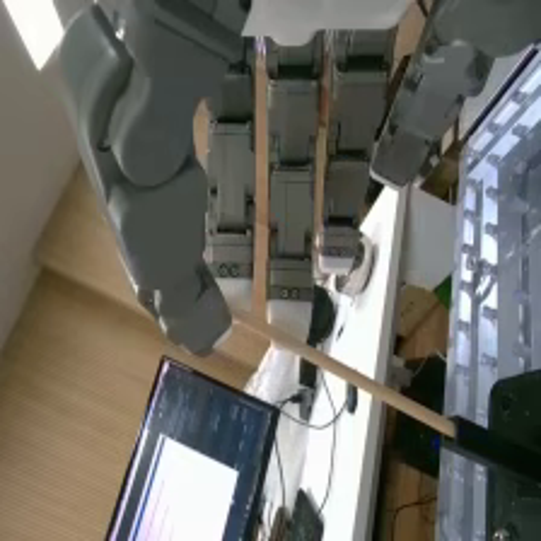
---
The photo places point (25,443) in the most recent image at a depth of 2.2 meters.
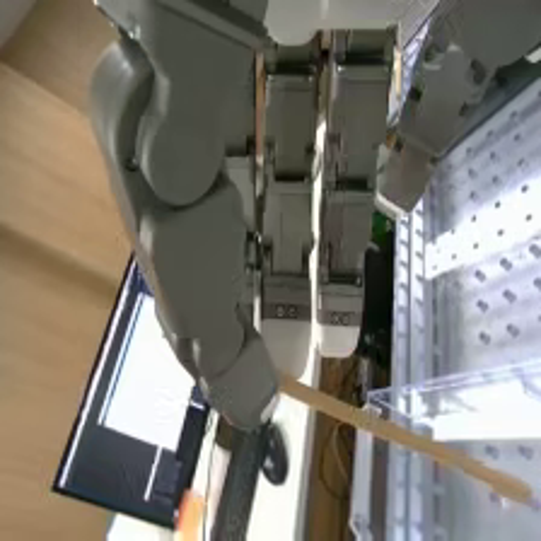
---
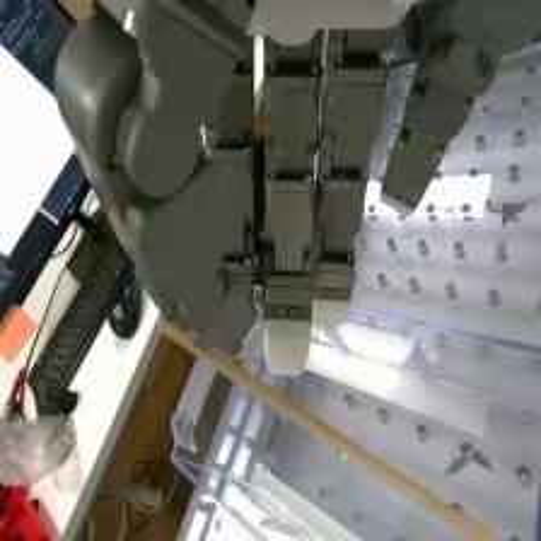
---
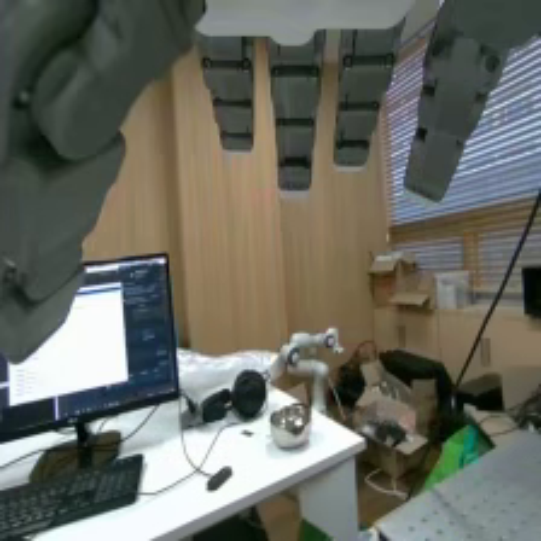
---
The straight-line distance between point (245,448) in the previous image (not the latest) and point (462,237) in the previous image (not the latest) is 0.2 meters.
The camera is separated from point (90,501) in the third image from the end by 0.8 meters.
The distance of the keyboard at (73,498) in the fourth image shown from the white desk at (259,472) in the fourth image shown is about 0.4 meters.
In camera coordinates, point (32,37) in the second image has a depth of 2.5 meters.
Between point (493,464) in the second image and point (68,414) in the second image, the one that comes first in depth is point (493,464) in the second image.
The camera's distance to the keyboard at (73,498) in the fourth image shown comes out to 0.7 meters.
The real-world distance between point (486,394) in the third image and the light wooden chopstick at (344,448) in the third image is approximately 0.1 meters.
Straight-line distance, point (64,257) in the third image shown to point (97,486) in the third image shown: 0.6 meters.
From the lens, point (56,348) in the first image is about 2.4 meters away.
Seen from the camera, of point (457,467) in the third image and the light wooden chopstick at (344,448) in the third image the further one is the light wooden chopstick at (344,448) in the third image.
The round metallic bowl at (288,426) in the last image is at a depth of 0.8 meters.
